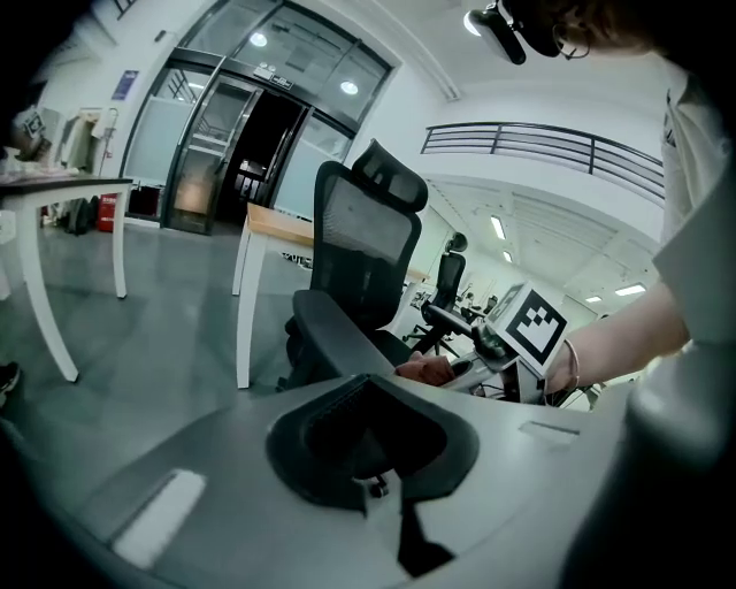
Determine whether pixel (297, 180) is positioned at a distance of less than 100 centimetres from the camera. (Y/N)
N.
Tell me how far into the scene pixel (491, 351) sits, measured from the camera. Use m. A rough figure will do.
Somewhere near 0.16 metres.
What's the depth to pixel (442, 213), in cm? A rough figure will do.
Close to 418 centimetres.
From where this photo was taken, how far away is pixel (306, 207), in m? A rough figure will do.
2.76 metres or so.
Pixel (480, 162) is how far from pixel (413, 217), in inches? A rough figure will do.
~103 inches
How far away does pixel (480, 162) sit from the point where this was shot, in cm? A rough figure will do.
The depth is 204 centimetres.
